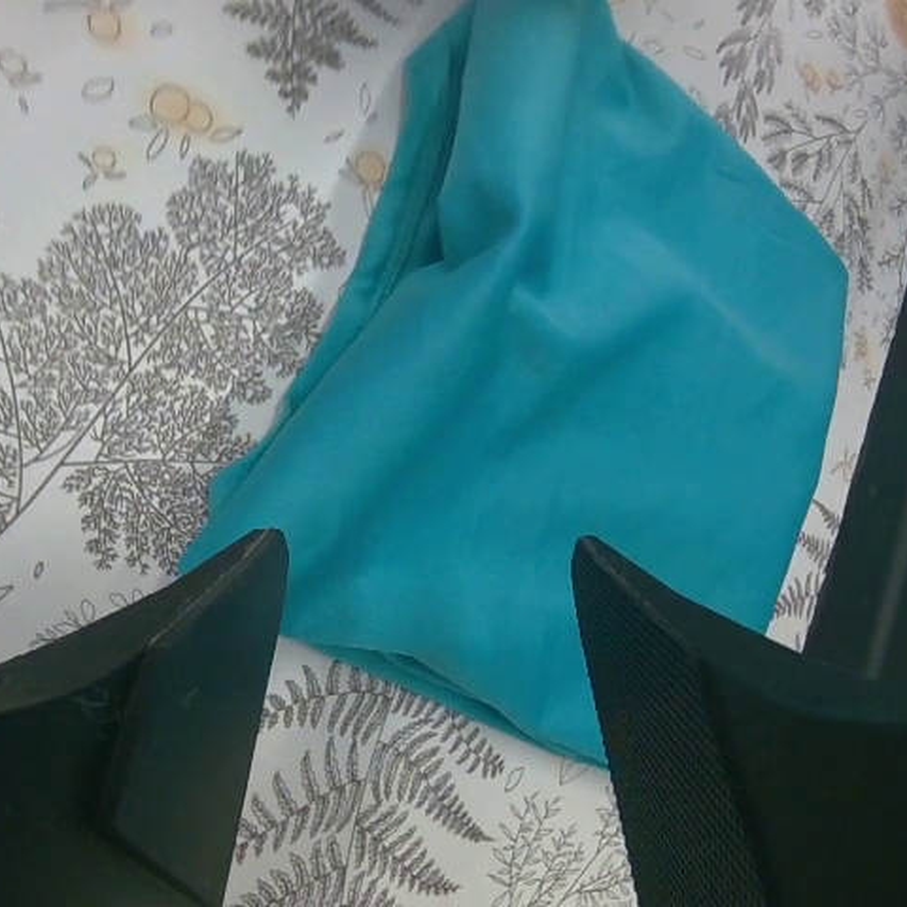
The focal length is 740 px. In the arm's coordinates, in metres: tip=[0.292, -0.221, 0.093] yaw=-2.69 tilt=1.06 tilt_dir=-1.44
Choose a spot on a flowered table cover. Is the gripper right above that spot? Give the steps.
Flowered table cover: pixel (63, 169)
Going straight down, the gripper lands at: (344, 545)
Offset right in the picture: about -0.067 m
Offset up in the picture: about 0.094 m
Picture right, in the arm's axes = (cos(yaw), sin(yaw)) = (cos(-2.69), sin(-2.69)) = (-0.900, -0.436)
Picture up, in the arm's axes = (-sin(yaw), cos(yaw)) = (0.436, -0.900)
Move = offset right * picture right + offset up * picture up = -0.067 * (-0.900, -0.436) + 0.094 * (0.436, -0.900) = (0.101, -0.055) m
Goal = tip + move = (0.292, -0.221) + (0.101, -0.055) = (0.393, -0.276) m
Distance to move = sqrt(0.101^2 + (-0.055)^2) = 0.115 m
Lined up (within 0.02 m)? 0.115 >= 0.02, so no
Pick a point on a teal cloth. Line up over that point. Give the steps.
Teal cloth: pixel (584, 335)
Going straight down, the gripper lands at: (344, 545)
Offset right in the picture: about 0.071 m
Offset up in the picture: about 0.061 m
Picture right, in the arm's axes = (cos(yaw), sin(yaw)) = (cos(-2.69), sin(-2.69)) = (-0.900, -0.436)
Picture up, in the arm's axes = (-sin(yaw), cos(yaw)) = (0.436, -0.900)
Move = offset right * picture right + offset up * picture up = 0.071 * (-0.900, -0.436) + 0.061 * (0.436, -0.900) = (-0.037, -0.086) m
Goal = tip + move = (0.292, -0.221) + (-0.037, -0.086) = (0.255, -0.307) m
Distance to move = sqrt((-0.037)^2 + (-0.086)^2) = 0.094 m
Lined up before the move (within 0.02 m)? 0.094 >= 0.02, so no
